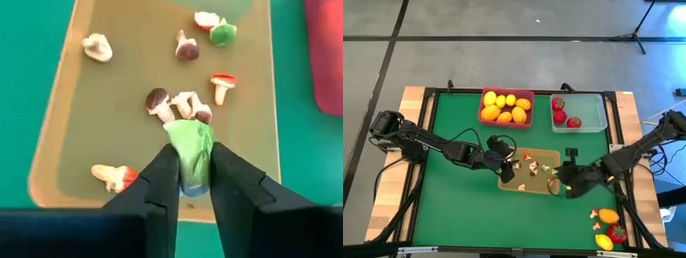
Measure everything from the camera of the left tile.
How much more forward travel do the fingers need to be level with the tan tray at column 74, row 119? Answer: ~12.4 centimeters.
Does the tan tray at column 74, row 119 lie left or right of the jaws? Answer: Left.
